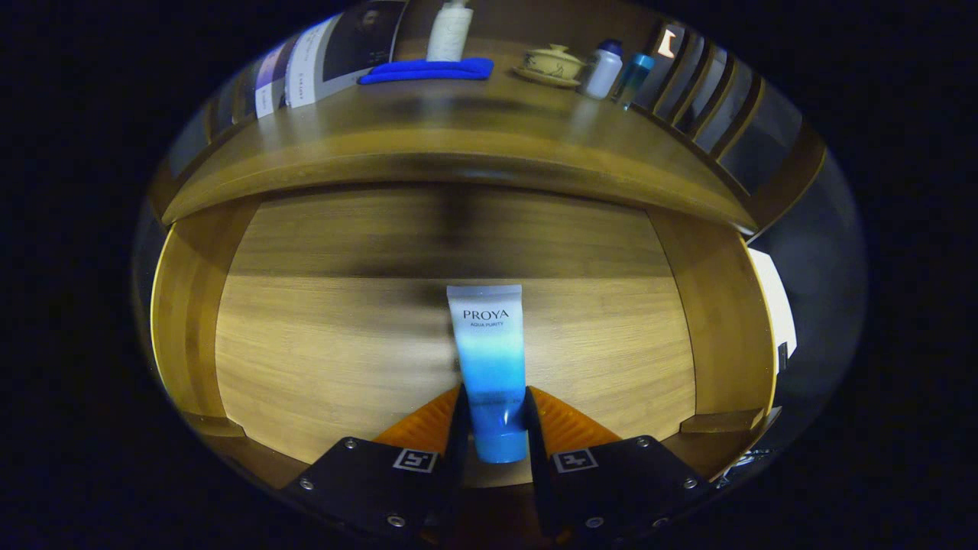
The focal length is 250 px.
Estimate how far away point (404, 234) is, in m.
0.201
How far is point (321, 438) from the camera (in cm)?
11.4
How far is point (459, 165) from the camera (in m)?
0.093
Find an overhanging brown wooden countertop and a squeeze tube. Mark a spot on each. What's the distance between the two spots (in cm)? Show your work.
Overhanging brown wooden countertop: pixel (458, 146), depth ≈ 9.2 cm
Squeeze tube: pixel (489, 360), depth ≈ 12.3 cm
Offset in the image plane ≈ 11.4 cm
Depth offset = 12.3 - 9.2 = 3.1 cm
Total distance = √(offset in the image plane² + depth offset²) = √(11.4² + 3.1²) = 11.8 cm
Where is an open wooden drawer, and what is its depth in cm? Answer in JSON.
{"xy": [322, 360], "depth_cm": 14.3}
